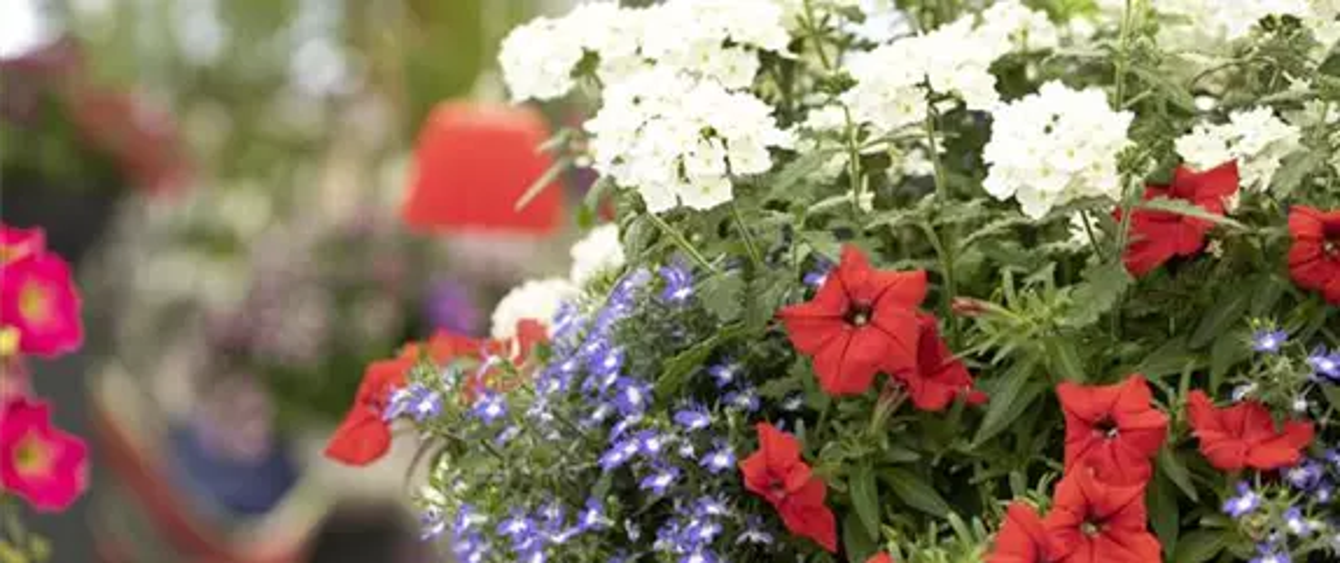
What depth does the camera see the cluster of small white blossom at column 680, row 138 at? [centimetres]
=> The cluster of small white blossom at column 680, row 138 is at a depth of 111.4 centimetres.
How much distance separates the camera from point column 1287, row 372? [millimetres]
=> Point column 1287, row 372 is at a depth of 1083 millimetres.
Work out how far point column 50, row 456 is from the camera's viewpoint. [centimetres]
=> The camera sees point column 50, row 456 at a depth of 140.2 centimetres.
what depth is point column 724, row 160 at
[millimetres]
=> The range from the camera to point column 724, row 160 is 1134 millimetres.
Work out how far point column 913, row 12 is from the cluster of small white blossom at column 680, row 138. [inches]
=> The distance from point column 913, row 12 to the cluster of small white blossom at column 680, row 138 is 9.4 inches.
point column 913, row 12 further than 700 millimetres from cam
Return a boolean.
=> True
